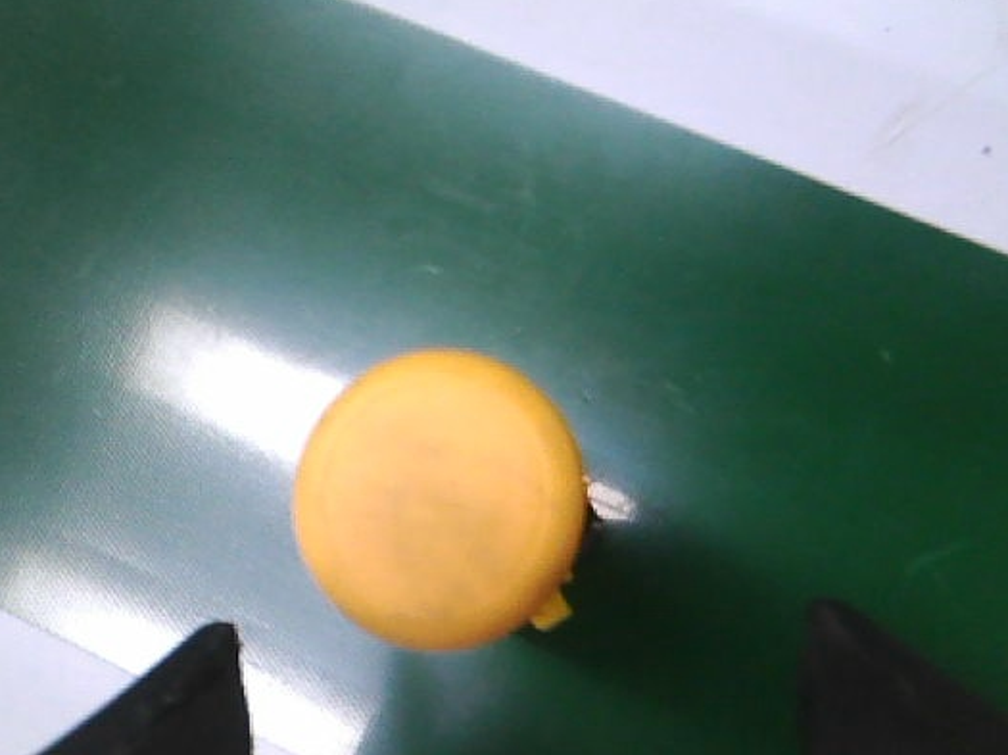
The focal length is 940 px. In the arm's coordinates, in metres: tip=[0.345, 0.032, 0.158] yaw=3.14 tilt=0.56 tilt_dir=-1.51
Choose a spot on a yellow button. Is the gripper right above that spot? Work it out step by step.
Yellow button: pixel (440, 502)
Spot straight below the gripper: (551, 663)
Gap right in the image ≈ -0.009 m
Gap up in the image ≈ 0.021 m
Image right, in the arm's axes = (cos(yaw), sin(yaw)) = (cos(3.14), sin(3.14)) = (-1.000, 0.002)
Image up, in the arm's axes = (-sin(yaw), cos(yaw)) = (-0.002, -1.000)
Move = gap right × image right + gap up × image up = -0.009 × (-1.000, 0.002) + 0.021 × (-0.002, -1.000) = (0.009, -0.021) m
Goal = tip + move = (0.345, 0.032) + (0.009, -0.021) = (0.354, 0.011) m
Distance to move = √(0.009² + (-0.021)²) = 0.023 m
Lined up (within 0.02 m)? 0.023 ≥ 0.02, so no
